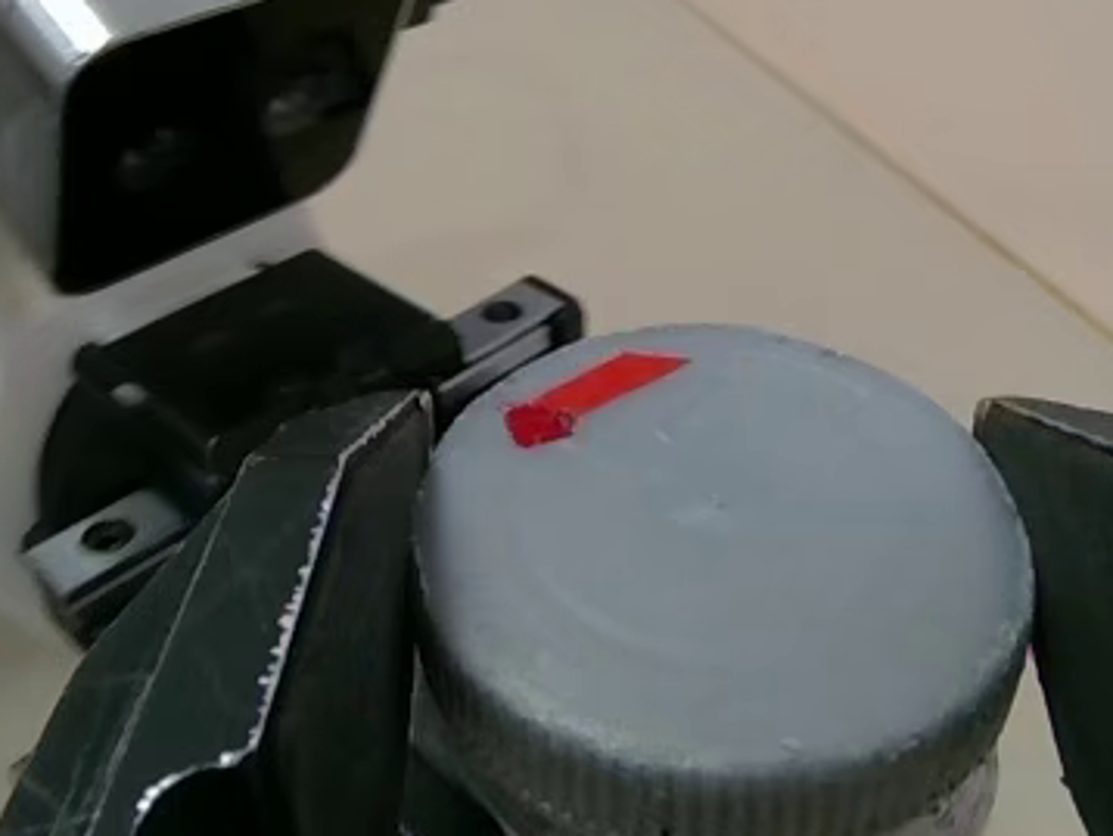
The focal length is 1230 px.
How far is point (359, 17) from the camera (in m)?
0.13
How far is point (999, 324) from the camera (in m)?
0.39
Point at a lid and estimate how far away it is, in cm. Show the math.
Pixel: (719, 576)
Edge pixels: (424, 593), (1030, 593)
Size in pixels = 1030 - 424 = 606 px
Actual size ≈ 4.3 cm
Depth = focal length * actual size / size in pixels = 1230 * 4.3 / 606 = 8.7 cm
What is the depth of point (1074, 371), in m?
0.37
